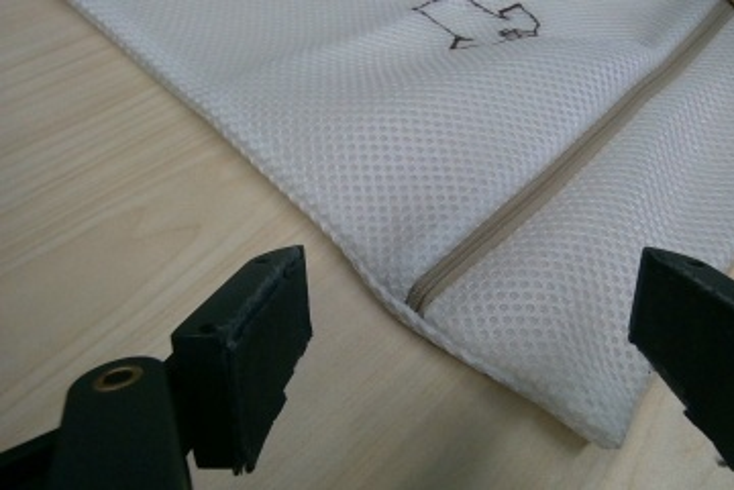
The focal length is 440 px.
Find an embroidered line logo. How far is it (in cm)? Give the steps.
Position in the image: (478, 25)
Endpoints: (439, 24), (539, 24)
Apparent span = 539 - 439 = 100 px
Physical span: about 5.5 cm
Depth = focal length * physical span / apparent span = 440 * 5.5 / 100 = 24.2 cm
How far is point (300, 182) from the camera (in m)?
0.174
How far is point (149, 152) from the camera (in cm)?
17.9
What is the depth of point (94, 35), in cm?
21.5
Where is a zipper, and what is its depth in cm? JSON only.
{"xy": [535, 194], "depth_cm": 17.7}
